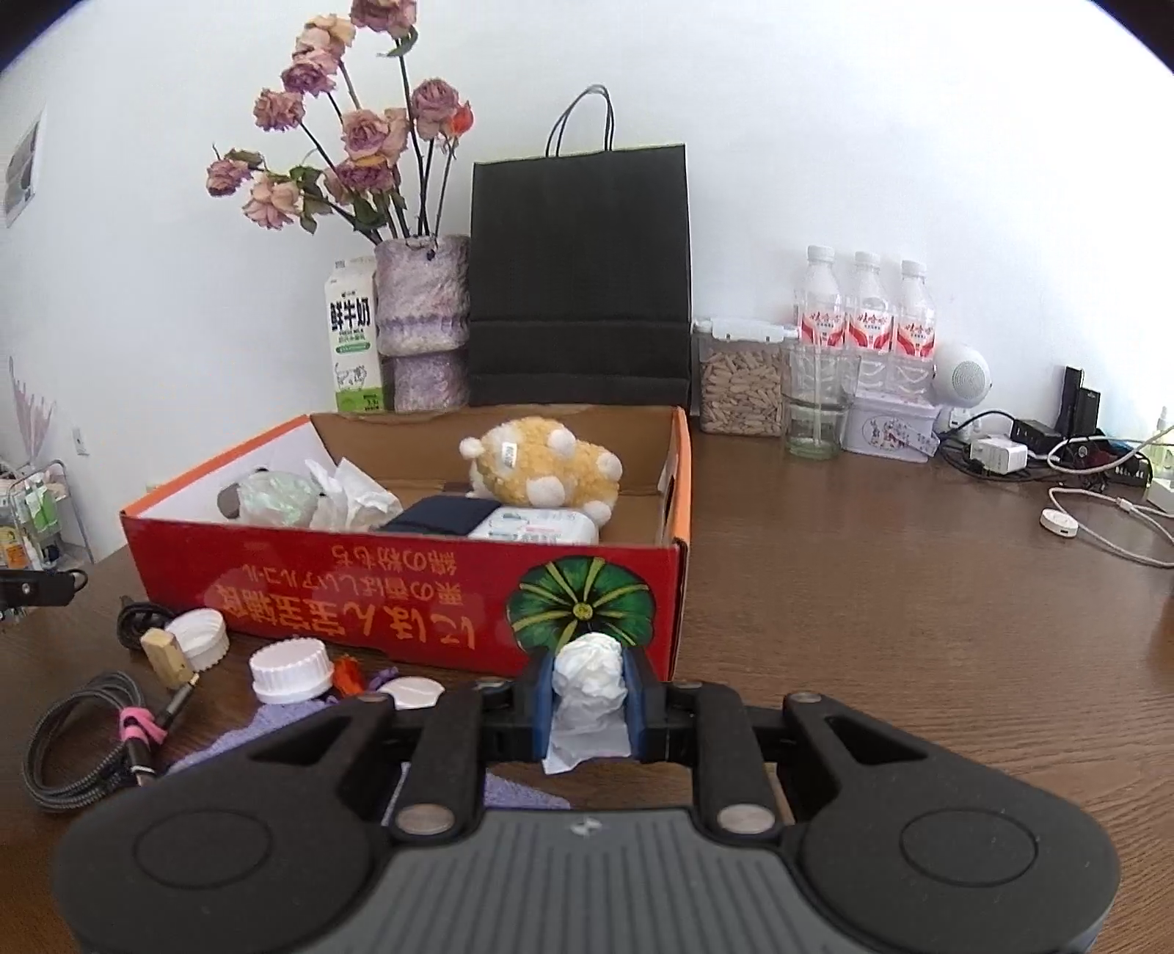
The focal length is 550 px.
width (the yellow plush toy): 2.1 inches
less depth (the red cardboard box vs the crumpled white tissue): The crumpled white tissue
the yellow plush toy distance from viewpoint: 11.7 inches
